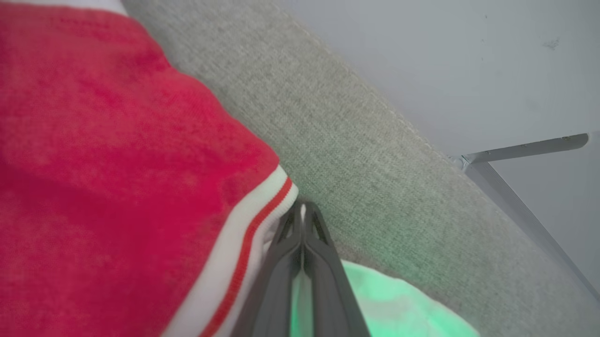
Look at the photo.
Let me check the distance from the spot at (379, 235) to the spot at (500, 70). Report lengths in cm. About 22.2 centimetres.
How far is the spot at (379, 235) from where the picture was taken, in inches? About 4.1 inches.
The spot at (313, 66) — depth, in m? About 0.112 metres.
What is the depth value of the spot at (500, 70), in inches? About 8.3 inches.
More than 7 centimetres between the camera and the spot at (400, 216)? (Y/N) Y.
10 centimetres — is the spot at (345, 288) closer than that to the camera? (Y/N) Y.
